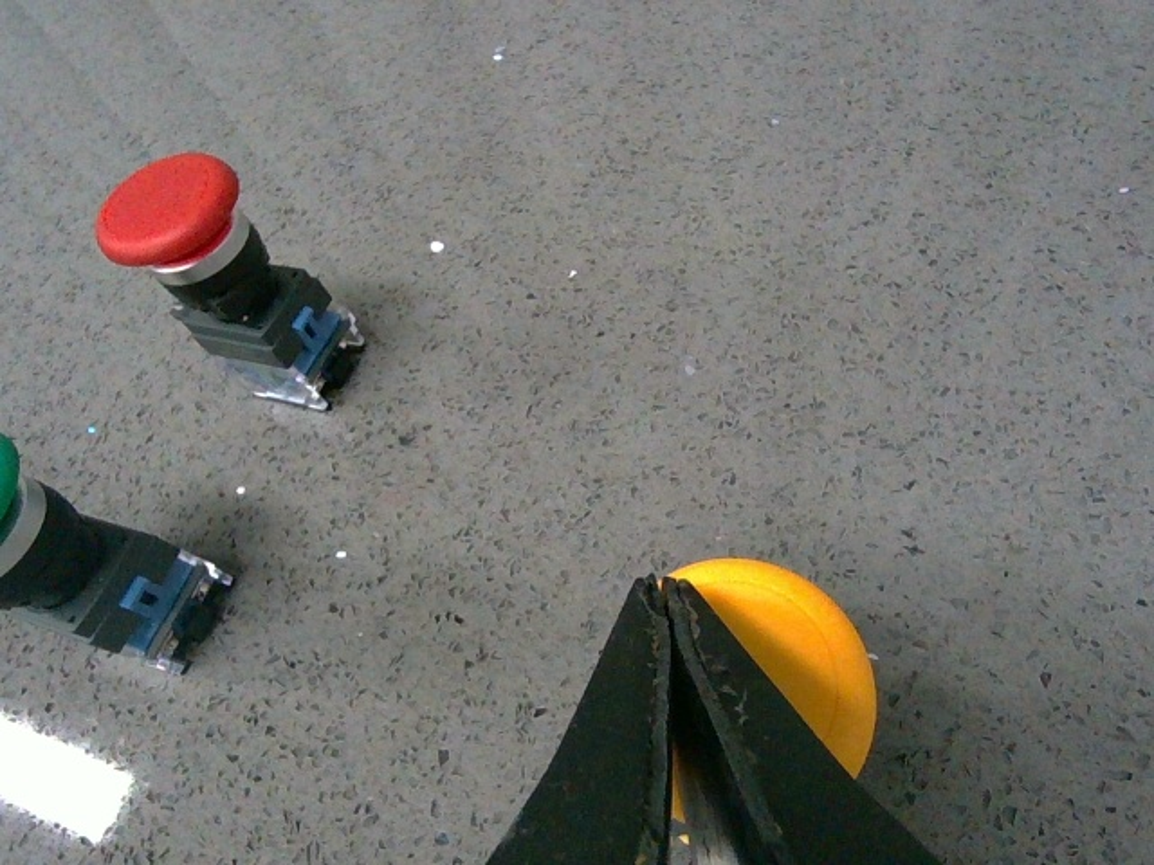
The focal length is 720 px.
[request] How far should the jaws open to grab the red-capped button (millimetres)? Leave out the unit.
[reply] 37
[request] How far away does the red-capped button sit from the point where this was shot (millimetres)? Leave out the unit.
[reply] 179
